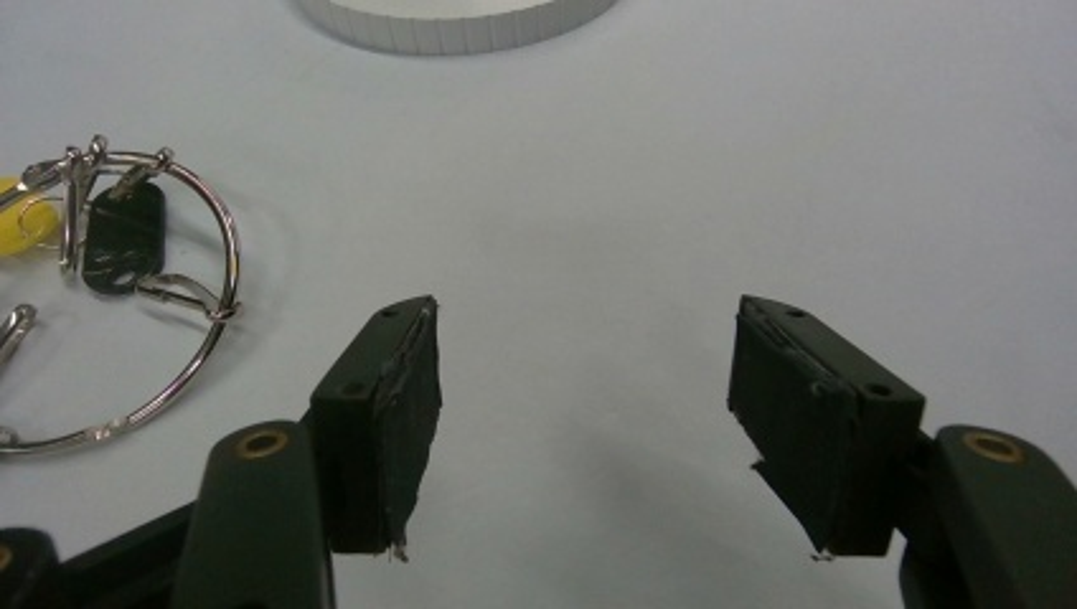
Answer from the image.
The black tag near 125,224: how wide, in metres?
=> 0.022 m
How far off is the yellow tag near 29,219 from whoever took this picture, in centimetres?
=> 17.0 cm
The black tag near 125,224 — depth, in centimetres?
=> 17.4 cm
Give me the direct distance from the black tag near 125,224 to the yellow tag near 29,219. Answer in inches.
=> 1.1 in
